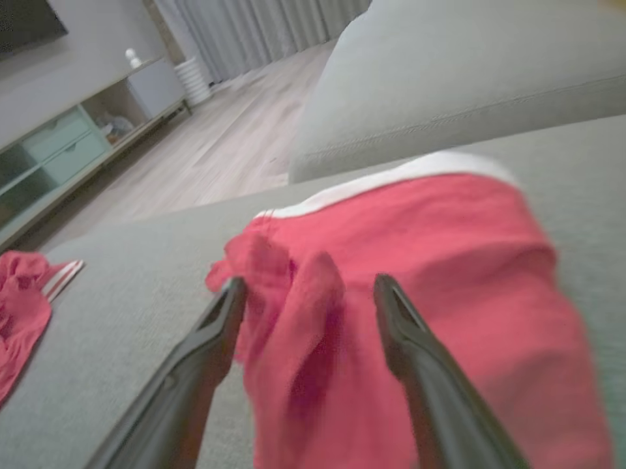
If you measured from the camera, would the red garment at <429, 260> or the point at <462, 390> be closer?

the point at <462, 390>

Tell me which of the point at <534, 141> and the low TV cabinet at <31, 163> is more distant from the lens.

the low TV cabinet at <31, 163>

distance from camera to the point at <56, 45>?

86.6 inches

camera to the point at <104, 181> longer than camera to the point at <446, 116>?

yes

Estimate how far from the lens the point at <617, 71> is.

14.7 inches

Distance of the point at <171, 132> from the lens?

103.6 inches

Estimate the true distance between the red garment at <429, 260> and the point at <534, 141>.

8.0 inches

